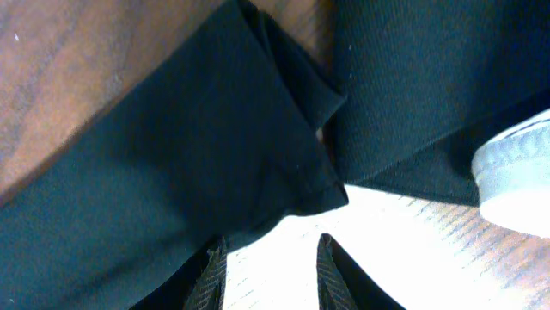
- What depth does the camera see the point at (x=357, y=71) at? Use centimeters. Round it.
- Depth: 9 cm.
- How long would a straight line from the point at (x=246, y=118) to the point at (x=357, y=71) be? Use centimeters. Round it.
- Roughly 4 cm in a straight line.
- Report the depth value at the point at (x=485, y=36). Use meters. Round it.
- About 0.09 m from the camera.
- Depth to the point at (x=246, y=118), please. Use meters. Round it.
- The point at (x=246, y=118) sits about 0.10 m away.
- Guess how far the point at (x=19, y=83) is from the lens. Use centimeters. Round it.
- That's 11 cm.
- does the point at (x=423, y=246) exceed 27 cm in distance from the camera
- no
